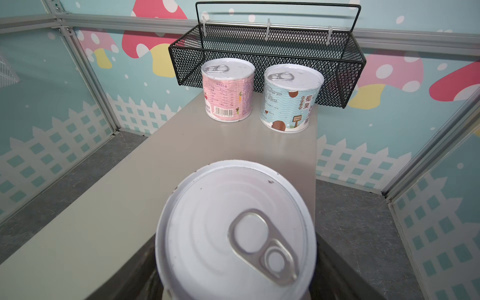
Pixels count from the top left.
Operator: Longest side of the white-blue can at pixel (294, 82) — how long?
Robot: 3.7 inches
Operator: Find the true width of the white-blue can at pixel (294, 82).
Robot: 2.5 inches
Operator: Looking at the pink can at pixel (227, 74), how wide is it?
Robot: 2.7 inches
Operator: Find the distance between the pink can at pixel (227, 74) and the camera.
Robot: 8.8 inches
